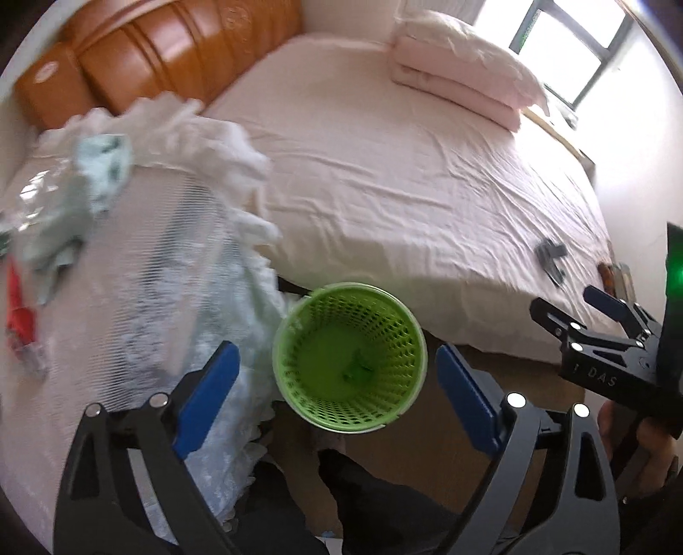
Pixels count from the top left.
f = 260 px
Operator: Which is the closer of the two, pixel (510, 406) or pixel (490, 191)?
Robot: pixel (510, 406)
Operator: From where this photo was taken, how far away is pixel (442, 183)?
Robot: ~26.0 inches
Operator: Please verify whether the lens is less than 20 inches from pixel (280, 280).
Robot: no
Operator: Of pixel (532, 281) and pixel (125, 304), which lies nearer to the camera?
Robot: pixel (125, 304)
